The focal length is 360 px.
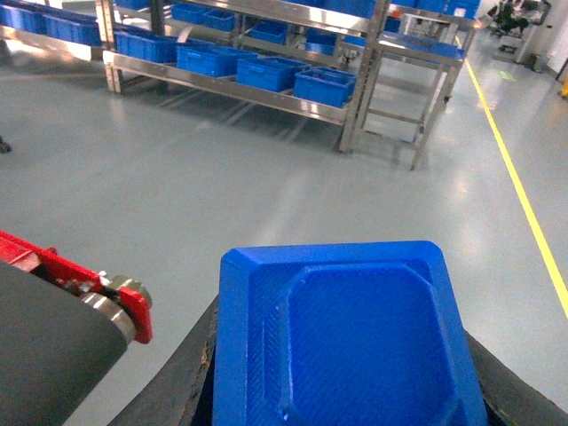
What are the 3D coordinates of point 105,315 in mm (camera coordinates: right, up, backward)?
(-225, -112, -428)

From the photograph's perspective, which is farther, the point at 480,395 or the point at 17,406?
the point at 17,406

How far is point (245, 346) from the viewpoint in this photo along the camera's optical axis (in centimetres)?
6.4

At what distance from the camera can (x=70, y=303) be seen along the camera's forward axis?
417mm

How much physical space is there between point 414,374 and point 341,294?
0.062ft

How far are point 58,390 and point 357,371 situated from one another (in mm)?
417

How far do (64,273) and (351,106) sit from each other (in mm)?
2292

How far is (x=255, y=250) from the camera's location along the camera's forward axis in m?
0.07

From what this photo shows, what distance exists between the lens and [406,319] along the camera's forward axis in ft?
0.22

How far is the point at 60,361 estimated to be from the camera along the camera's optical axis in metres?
0.37

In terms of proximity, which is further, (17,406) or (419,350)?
(17,406)

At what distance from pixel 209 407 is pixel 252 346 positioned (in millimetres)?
14

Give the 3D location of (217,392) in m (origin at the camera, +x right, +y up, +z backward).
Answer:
(-0.013, -0.029, -0.062)

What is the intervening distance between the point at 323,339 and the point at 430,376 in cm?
2.0

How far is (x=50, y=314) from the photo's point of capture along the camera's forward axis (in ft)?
1.30

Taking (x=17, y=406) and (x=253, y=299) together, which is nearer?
(x=253, y=299)

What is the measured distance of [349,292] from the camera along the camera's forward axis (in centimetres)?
6.7

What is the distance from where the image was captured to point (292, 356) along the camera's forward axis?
0.203 feet

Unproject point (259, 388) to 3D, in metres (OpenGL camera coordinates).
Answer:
(-0.006, -0.028, -0.061)

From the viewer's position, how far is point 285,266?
6.8 cm
